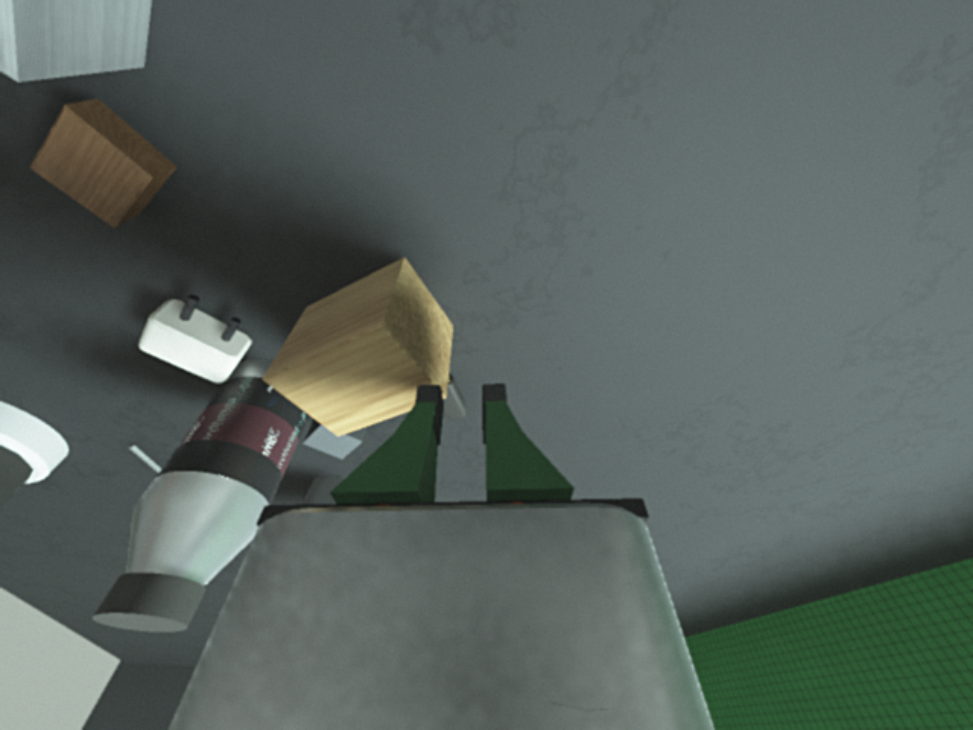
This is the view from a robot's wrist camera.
The remaining forward travel before the fingers are even with the block seen at (101, 161) is 4.5 cm.
The remaining forward travel before the fingers are even with the cube seen at (332, 441) is 3.4 cm.
The remaining forward travel before the fingers are even with the USB stick seen at (453, 400) is 5.1 cm.
The remaining forward travel before the fingers are even with the block seen at (365, 350) is 0.7 cm.
The remaining forward travel before the fingers are even with the charger seen at (195, 339) is 4.1 cm.
The remaining forward travel before the fingers are even with the spot at pixel (652, 481) is 6.0 cm.
For the fingers to line up with the bottle seen at (204, 502), the hand should shift 10.9 cm left.
